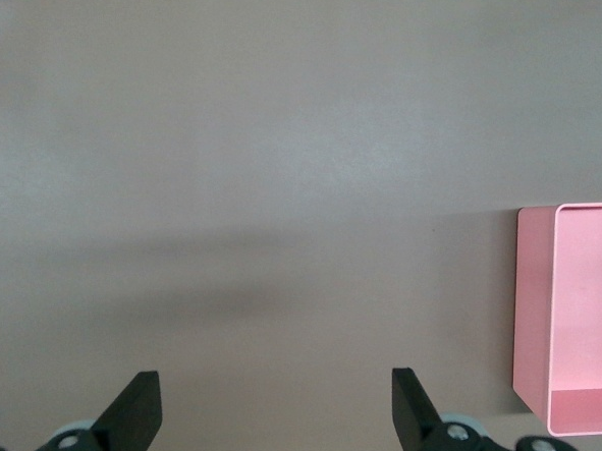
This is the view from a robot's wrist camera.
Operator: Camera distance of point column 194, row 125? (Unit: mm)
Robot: 578 mm.
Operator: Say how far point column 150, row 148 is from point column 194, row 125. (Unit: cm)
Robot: 7.2 cm.
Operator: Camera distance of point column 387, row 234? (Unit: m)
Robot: 0.600 m.
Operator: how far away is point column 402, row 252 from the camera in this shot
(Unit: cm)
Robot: 60.4 cm.
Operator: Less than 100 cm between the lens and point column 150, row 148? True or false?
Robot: True.
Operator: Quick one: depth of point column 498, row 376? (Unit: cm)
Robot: 62.5 cm.
